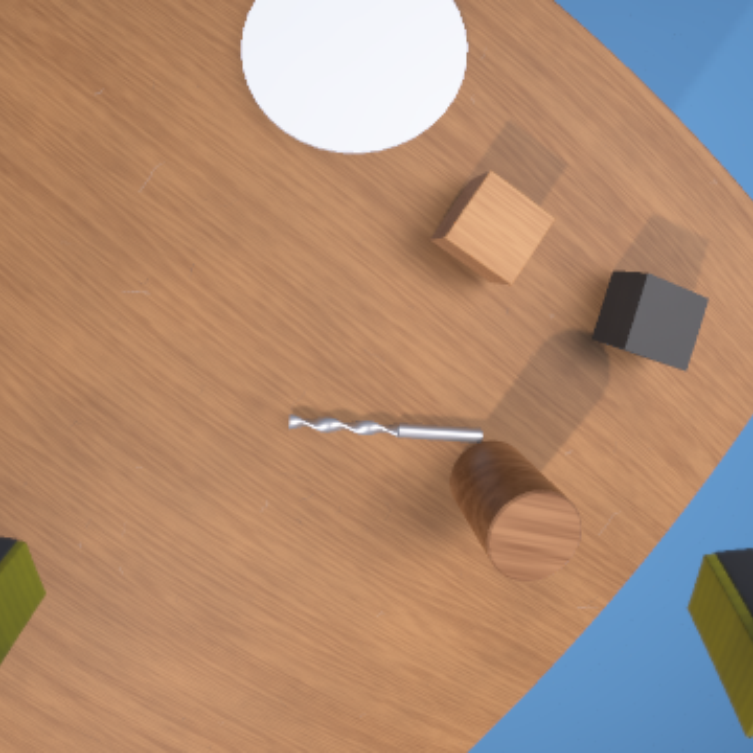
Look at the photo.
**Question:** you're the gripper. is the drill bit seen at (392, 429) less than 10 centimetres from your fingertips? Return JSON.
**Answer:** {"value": false}

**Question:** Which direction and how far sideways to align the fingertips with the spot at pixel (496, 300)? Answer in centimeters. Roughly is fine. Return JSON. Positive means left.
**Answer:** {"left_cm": -4}

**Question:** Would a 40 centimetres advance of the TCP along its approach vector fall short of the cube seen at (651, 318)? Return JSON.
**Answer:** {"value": false}

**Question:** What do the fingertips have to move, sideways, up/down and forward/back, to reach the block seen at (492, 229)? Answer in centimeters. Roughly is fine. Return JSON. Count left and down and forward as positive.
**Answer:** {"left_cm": -4, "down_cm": -2, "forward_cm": 18}

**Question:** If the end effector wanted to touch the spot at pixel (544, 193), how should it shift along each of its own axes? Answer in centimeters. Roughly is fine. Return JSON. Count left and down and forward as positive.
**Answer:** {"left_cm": -7, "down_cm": -3, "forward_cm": 22}

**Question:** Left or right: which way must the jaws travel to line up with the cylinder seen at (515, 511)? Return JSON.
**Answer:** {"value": "right"}

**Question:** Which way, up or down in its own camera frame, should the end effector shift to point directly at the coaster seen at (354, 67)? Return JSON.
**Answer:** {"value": "up"}

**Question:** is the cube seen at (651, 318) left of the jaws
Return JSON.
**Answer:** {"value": false}

